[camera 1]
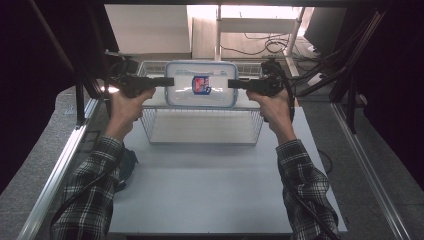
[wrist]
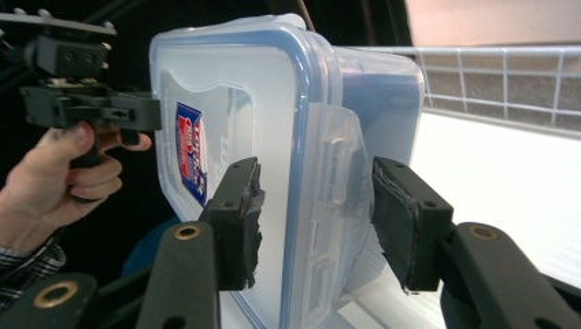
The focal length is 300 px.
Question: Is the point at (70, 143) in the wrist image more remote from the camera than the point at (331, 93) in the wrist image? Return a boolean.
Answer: true

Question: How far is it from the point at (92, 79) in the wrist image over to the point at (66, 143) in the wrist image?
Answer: approx. 6.9cm

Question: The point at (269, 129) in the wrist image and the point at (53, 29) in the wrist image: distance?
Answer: approx. 24.8cm

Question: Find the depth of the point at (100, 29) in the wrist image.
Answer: approx. 26.2cm

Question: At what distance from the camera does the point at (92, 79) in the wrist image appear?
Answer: approx. 27.0cm

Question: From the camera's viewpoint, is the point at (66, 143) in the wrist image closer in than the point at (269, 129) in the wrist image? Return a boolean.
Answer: false

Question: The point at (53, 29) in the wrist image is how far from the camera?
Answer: approx. 23.9cm

